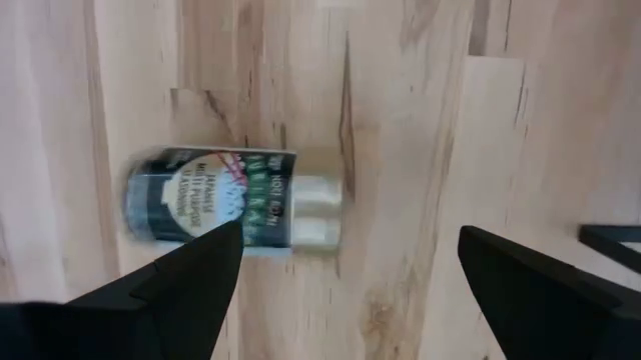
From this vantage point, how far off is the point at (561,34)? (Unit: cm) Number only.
18.1
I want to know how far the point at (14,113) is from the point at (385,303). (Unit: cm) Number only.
27.9
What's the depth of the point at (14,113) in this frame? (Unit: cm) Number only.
21.2
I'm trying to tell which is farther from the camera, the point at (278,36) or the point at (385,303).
point at (385,303)
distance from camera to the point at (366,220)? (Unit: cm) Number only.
21.4
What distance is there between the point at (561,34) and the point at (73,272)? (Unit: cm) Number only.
35.7
